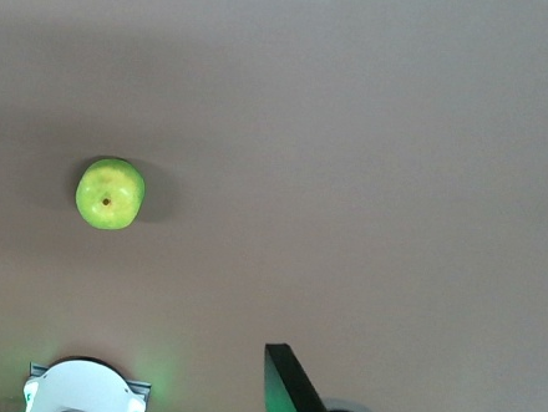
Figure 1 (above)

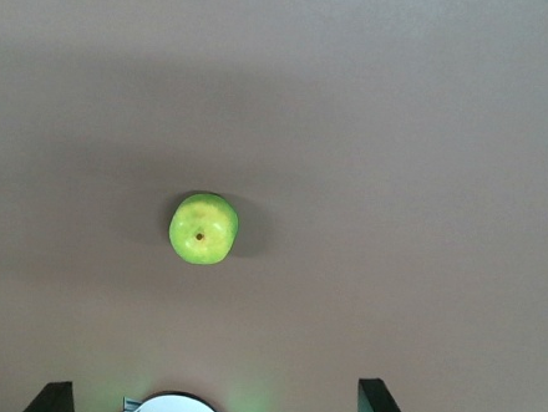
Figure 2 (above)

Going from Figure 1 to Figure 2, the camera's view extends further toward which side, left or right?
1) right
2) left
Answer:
2) left
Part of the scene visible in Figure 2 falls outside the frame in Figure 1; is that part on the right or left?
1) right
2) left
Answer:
2) left
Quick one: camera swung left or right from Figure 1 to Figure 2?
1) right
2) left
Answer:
2) left
